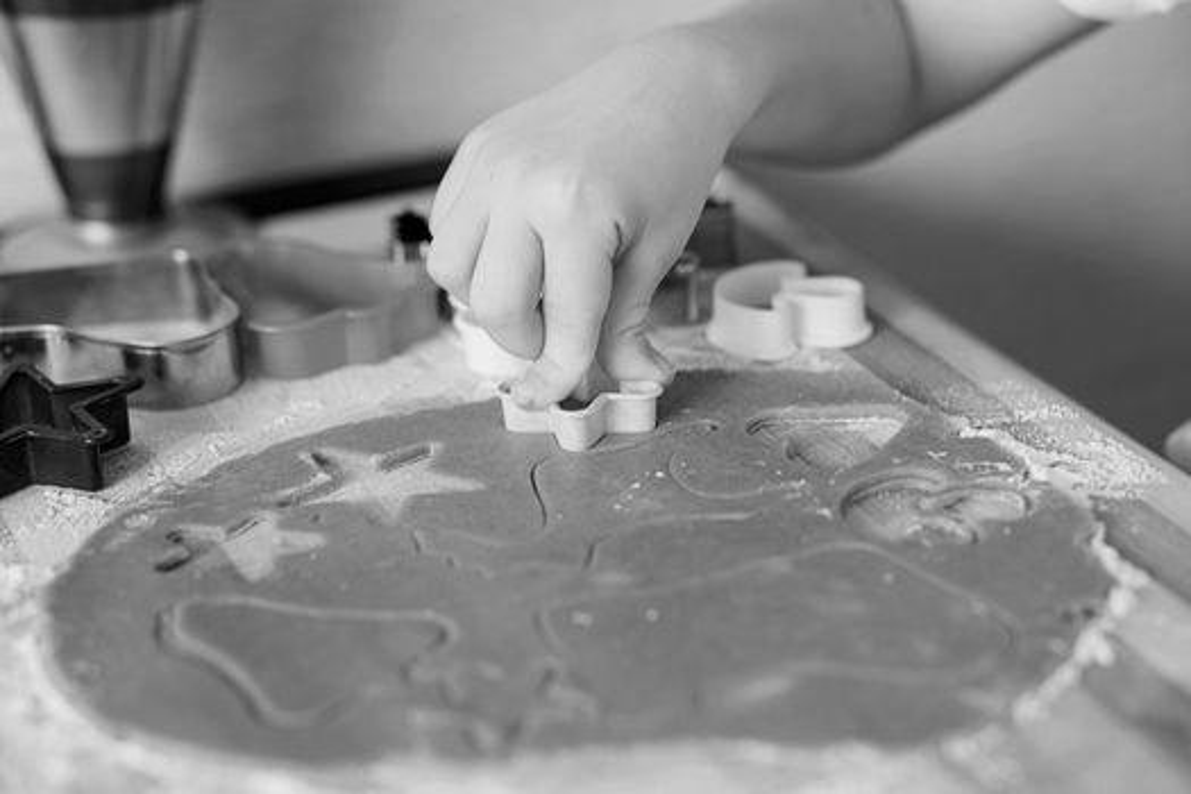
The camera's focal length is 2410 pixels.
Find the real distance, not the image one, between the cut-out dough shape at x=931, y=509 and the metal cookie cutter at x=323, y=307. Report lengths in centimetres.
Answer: Around 19.1 centimetres.
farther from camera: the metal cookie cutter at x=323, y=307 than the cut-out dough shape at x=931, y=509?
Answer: Yes.
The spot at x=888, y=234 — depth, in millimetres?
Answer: Around 817 millimetres.
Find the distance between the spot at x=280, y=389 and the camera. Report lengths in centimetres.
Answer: Around 59.4 centimetres.
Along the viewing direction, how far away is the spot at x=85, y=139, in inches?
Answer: Around 24.8 inches.
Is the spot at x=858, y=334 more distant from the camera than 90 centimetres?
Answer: No.
